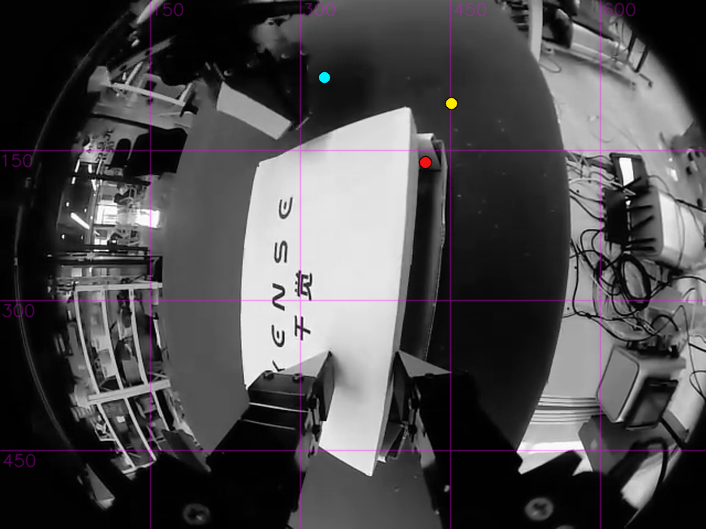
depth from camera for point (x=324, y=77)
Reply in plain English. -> It's 7.6 in away.
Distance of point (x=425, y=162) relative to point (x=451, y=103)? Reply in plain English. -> It's about 3.1 in.
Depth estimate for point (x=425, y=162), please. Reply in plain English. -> 4.7 in.
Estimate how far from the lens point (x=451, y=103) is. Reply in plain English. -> It's about 5.3 in away.
